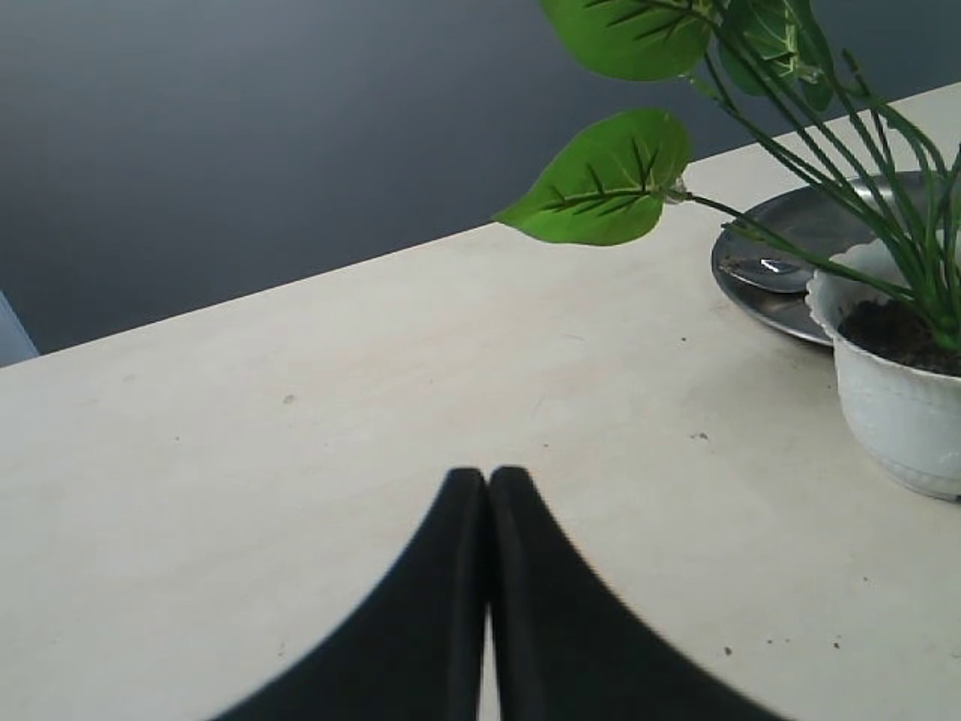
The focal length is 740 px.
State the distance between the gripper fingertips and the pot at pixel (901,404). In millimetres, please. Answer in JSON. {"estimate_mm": 281}
